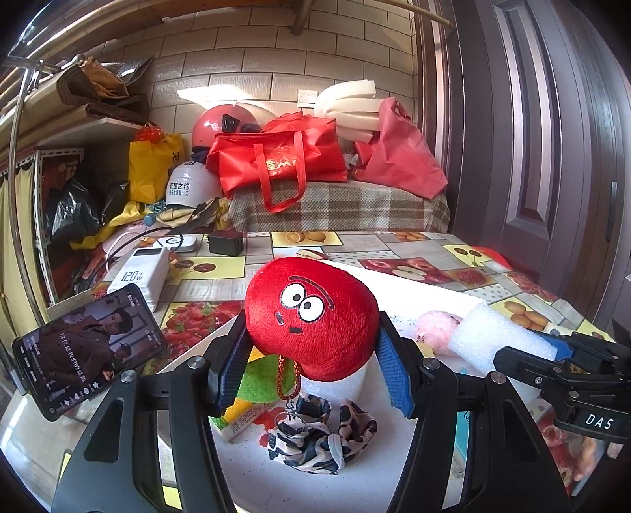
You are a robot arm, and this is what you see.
**i need the depth for the point at (385, 251)
Answer in a sentence.**
The camera is 531 millimeters from the point at (385, 251).

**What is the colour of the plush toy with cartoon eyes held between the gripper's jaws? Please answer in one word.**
Red

**Compute the depth of the point at (336, 465) in camera coordinates. Tell me briefly.**
Around 103 millimeters.

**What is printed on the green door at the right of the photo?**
The door at the right is not green; it is a dark purplish-brown colour.

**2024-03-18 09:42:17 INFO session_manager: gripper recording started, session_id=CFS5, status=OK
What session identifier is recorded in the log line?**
The session identifier recorded in the log line is CFS5.

**Is the white tray seen at (430, 304) farther from the camera than the point at (332, 319), or is it the other way around? Answer in a sentence.**
My answer is the white tray seen at (430, 304).

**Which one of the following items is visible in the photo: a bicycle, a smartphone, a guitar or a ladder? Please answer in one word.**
Smartphone

